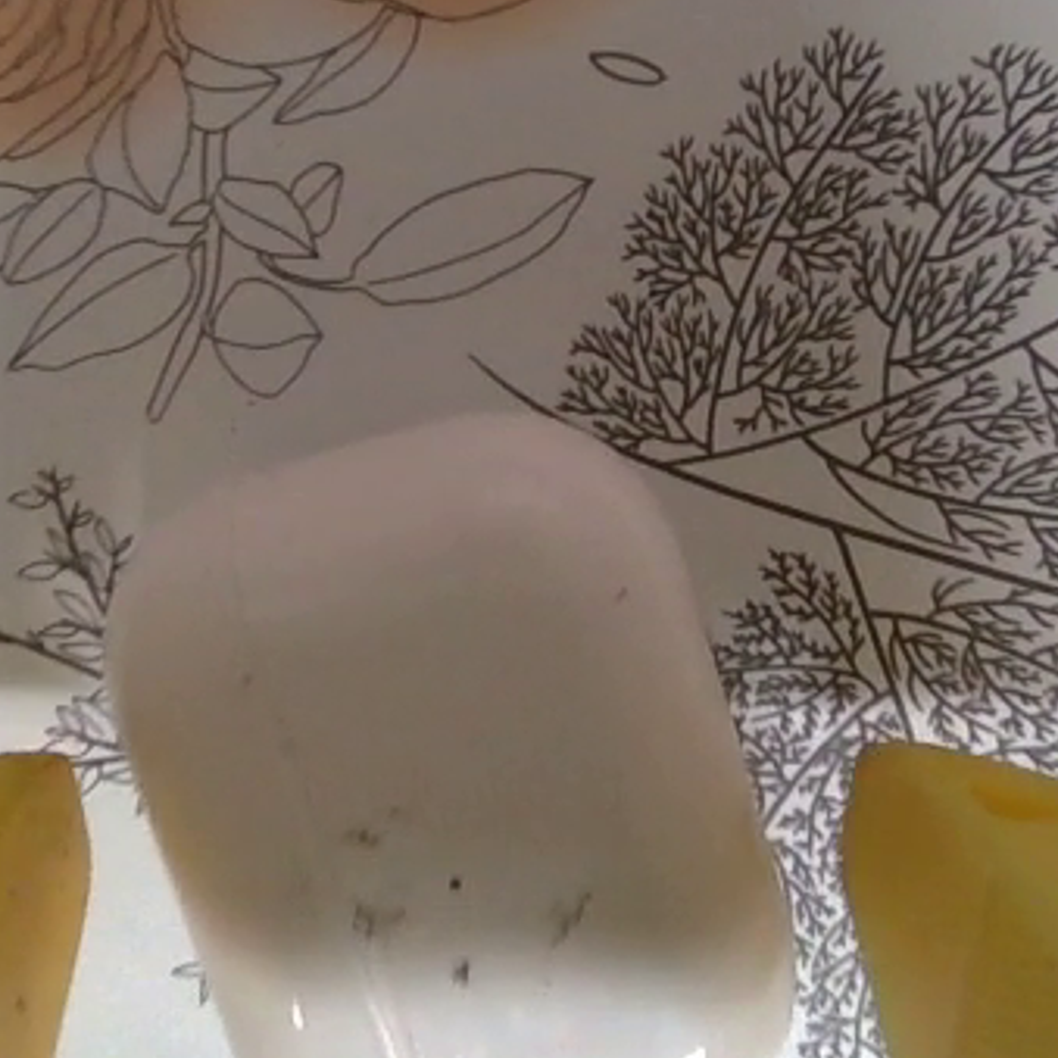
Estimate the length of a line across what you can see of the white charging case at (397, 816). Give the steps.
True size ~ 4.3 cm
Edges: (176, 884), (728, 716)
Size in pixels = sqrt((728 - 176)**2 + (884 - 716)**2) = 577 px
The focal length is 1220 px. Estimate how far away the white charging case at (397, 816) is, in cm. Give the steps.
Depth = focal length * true size / size in pixels = 1220 * 4.3 / 577 = 9.1 cm
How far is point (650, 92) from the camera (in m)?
0.098
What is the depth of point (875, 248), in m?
0.099
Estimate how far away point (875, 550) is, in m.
0.102
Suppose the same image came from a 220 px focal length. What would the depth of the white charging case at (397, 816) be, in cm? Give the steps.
Depth = focal length * true size / size in pixels = 220 * 4.3 / 577 = 1.6 cm
